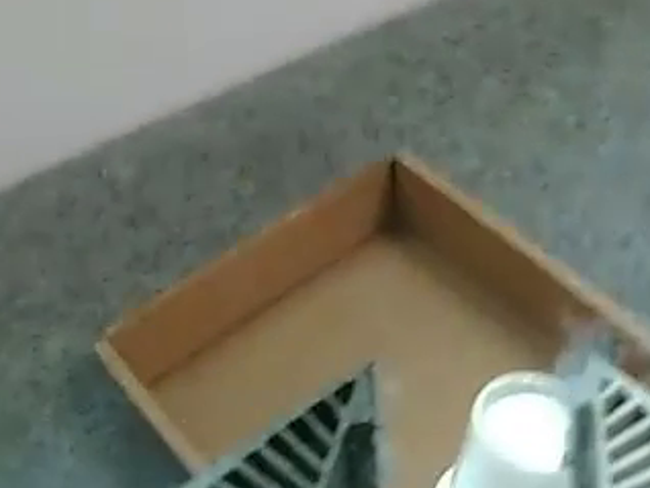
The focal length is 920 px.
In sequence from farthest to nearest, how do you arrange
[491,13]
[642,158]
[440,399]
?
[491,13], [642,158], [440,399]

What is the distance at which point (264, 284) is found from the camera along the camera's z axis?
391mm

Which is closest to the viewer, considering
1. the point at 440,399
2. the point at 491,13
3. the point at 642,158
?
the point at 440,399

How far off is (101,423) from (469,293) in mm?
154

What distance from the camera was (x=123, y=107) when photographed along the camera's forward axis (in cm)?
50.0

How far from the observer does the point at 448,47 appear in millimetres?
477

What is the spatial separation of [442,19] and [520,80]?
6.5 centimetres

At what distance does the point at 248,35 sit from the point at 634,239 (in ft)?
0.80

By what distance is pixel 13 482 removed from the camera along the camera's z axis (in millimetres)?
361

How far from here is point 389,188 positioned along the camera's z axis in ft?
1.35

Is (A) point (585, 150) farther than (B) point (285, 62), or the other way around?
(B) point (285, 62)

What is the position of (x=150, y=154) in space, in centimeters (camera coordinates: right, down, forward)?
(-8.4, -4.4, 46.1)

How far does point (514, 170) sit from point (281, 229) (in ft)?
0.37

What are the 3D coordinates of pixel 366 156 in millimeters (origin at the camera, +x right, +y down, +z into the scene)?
(20, -42, 437)

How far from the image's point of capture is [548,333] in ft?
1.17

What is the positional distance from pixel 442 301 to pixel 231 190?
11.9cm

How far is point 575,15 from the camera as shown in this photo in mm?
479

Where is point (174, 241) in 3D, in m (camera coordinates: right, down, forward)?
(-0.067, -0.001, 0.422)

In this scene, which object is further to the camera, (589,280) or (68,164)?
(68,164)

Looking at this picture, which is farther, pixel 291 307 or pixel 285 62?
pixel 285 62

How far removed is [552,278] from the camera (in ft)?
1.15

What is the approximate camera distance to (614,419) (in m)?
0.11

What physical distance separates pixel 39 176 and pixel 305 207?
150 millimetres
